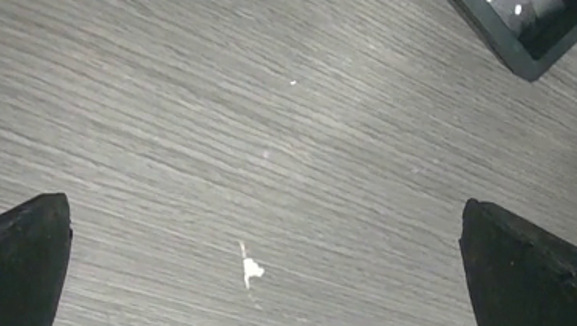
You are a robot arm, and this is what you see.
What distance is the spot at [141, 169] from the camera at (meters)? about 0.247 meters
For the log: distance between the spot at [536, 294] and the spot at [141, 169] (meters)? about 0.169 meters
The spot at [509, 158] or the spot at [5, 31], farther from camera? the spot at [509, 158]
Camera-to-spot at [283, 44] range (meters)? about 0.238 meters
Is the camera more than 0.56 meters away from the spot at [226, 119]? no
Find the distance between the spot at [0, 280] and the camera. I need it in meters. about 0.111 meters
